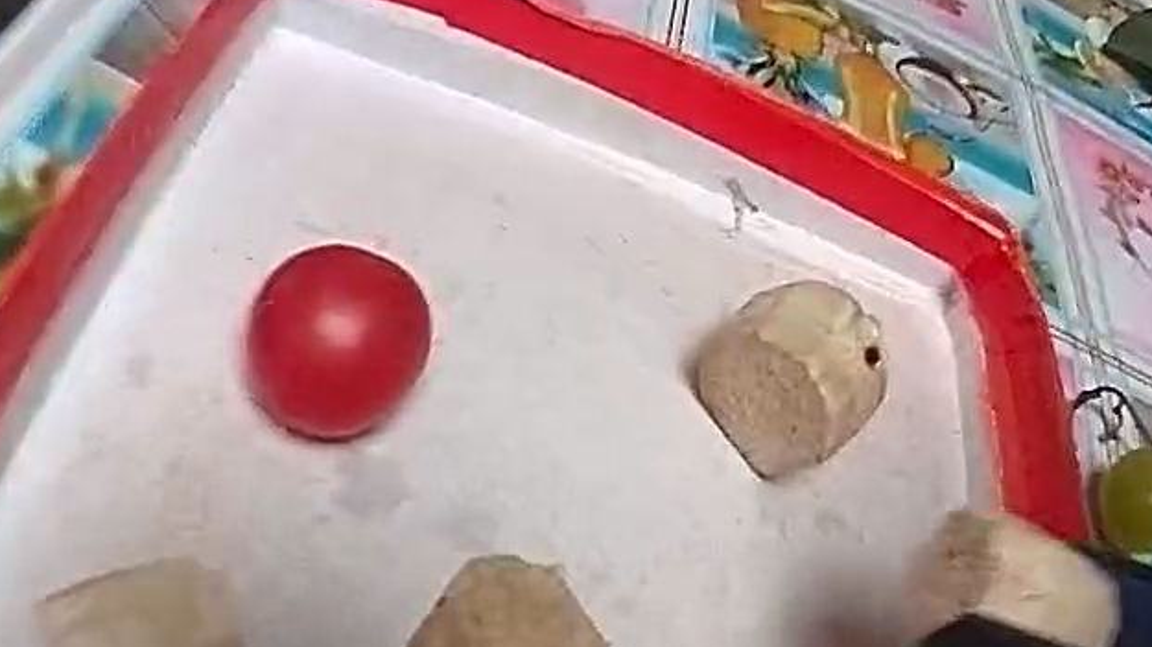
Between the red tomato @ (340, 319) and the image centre, which has the smaller pixel x-coordinate, the centre or the object? Return JSON.
Answer:
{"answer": "the object"}
Someone sees this photo directly on a screen. Which half, right or left, should they look at to find the red tomato @ (340, 319)? Return JSON.
Answer:
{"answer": "left"}
